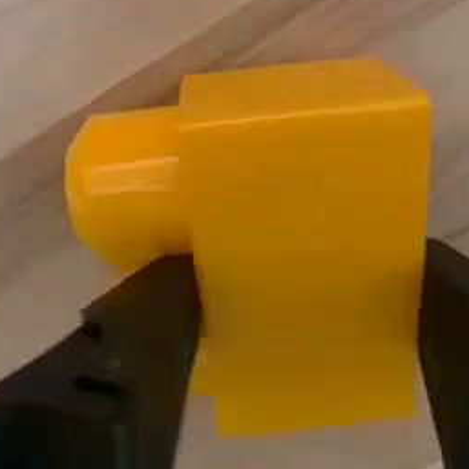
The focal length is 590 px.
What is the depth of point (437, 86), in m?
0.109
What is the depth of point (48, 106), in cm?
10.0
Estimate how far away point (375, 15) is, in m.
0.102
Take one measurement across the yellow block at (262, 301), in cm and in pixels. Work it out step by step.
Real size ≈ 6.4 cm
Endpoints: (241, 71), (274, 430)
Size in the image = √((274 − 241)² + (430 − 71)²) = 361 px
